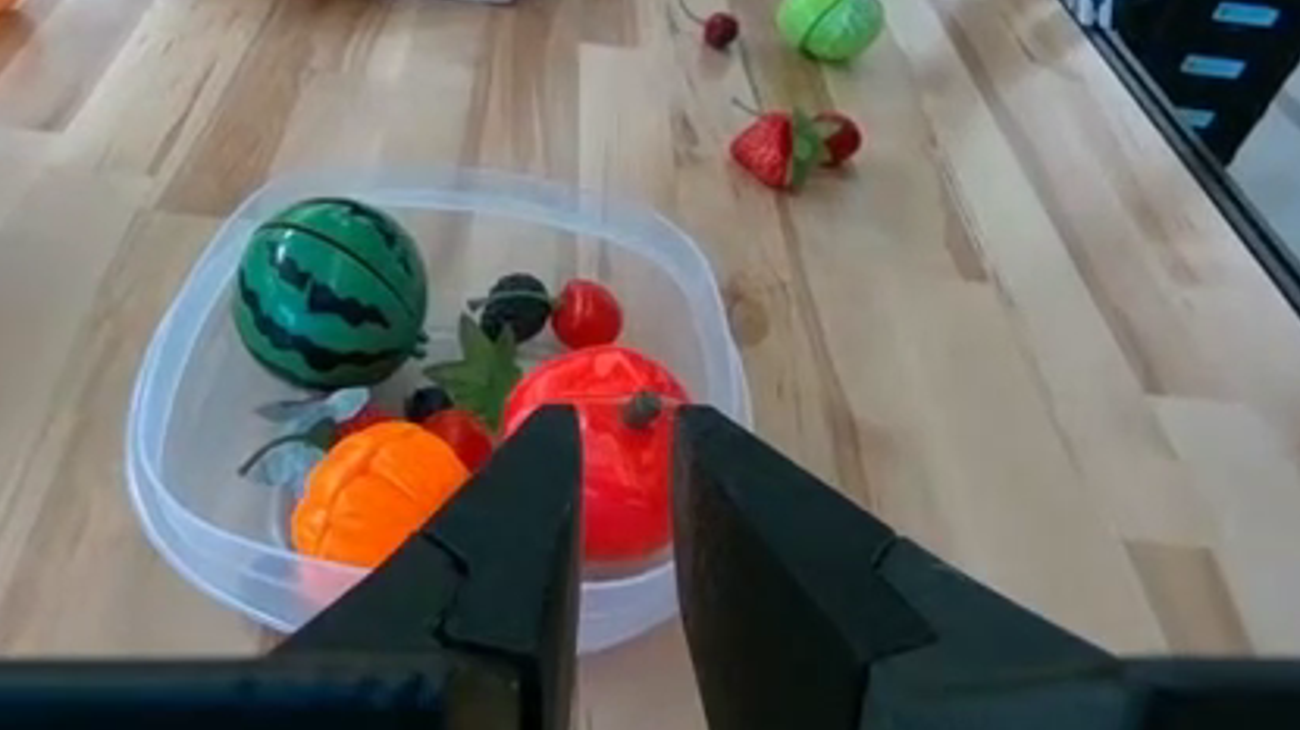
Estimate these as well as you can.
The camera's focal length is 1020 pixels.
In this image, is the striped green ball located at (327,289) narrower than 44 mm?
nope
